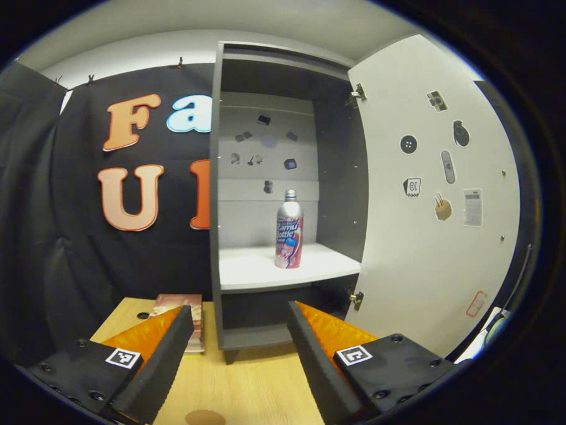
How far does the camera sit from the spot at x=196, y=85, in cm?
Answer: about 74.9 cm
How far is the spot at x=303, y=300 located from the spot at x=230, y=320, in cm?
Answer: about 26.3 cm
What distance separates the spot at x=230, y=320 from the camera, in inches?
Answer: about 19.5 in
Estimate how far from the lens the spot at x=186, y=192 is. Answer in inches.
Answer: about 29.6 in
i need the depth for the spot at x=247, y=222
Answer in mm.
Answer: about 663 mm
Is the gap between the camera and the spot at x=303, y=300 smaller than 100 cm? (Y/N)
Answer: Y
